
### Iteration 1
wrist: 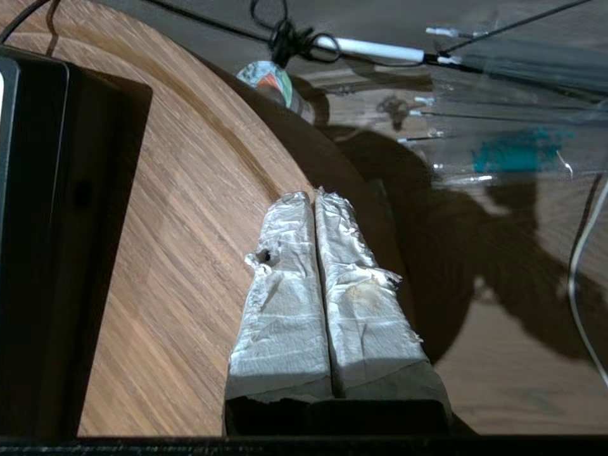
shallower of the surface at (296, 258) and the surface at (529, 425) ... The surface at (296, 258).
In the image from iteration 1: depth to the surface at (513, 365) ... 721mm.
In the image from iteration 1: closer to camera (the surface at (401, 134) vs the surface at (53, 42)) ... The surface at (53, 42).

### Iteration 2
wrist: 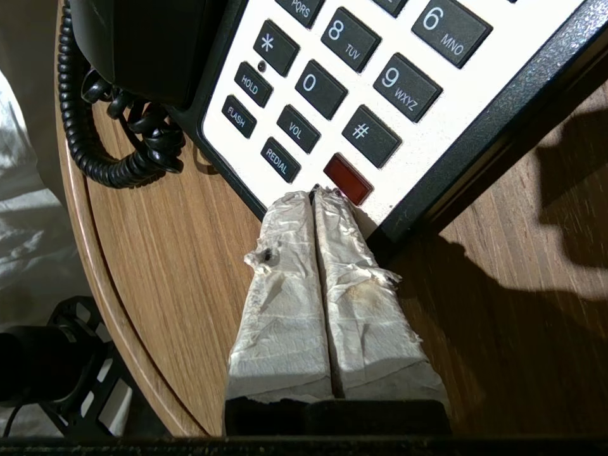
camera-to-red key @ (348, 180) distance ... 117mm.
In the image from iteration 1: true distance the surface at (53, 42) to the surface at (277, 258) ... 158mm.

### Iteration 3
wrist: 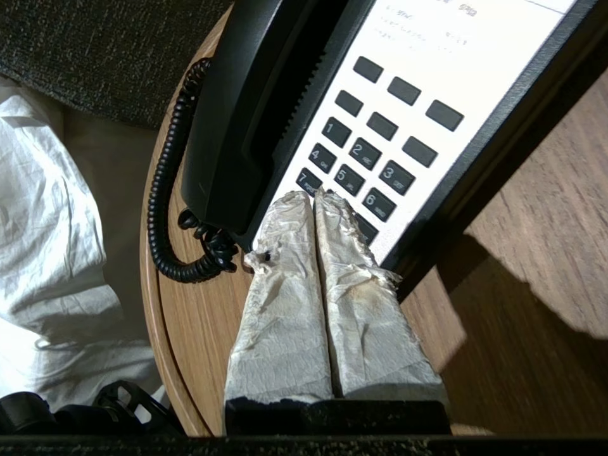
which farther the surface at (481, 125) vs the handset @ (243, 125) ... The handset @ (243, 125).
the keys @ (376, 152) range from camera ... 190mm.
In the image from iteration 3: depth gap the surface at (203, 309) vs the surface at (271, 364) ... 254mm.

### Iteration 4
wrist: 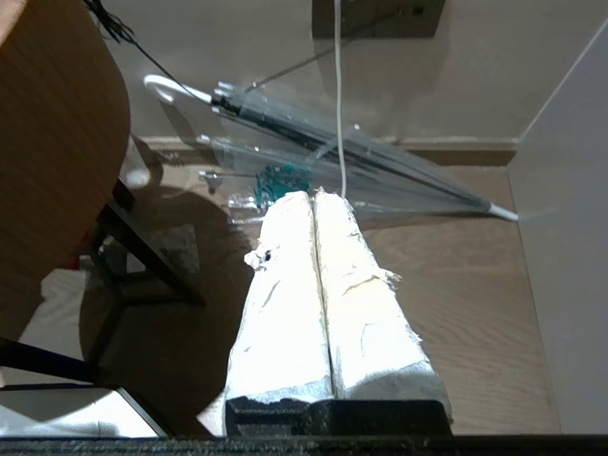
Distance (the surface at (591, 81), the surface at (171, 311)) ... 766mm.
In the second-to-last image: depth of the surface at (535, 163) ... 194mm.
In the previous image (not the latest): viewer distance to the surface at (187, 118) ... 333mm.
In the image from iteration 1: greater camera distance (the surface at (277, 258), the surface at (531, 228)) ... The surface at (531, 228).
